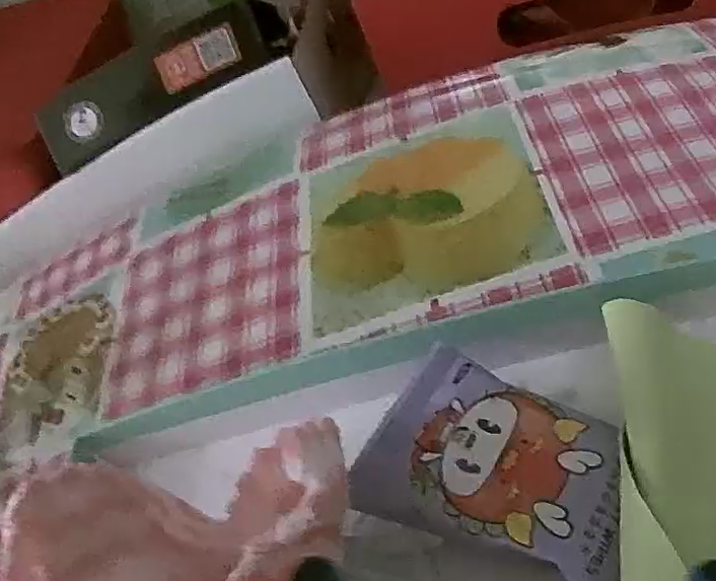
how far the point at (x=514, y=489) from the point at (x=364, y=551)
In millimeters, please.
Approximately 58 mm

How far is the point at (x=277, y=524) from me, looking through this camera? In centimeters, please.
Approximately 14.6 cm

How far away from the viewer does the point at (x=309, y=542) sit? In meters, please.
Approximately 0.140 m

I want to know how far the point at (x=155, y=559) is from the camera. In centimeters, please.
Approximately 15.5 cm

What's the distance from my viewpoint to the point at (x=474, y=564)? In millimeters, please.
Approximately 172 mm

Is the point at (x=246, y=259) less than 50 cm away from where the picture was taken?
Yes

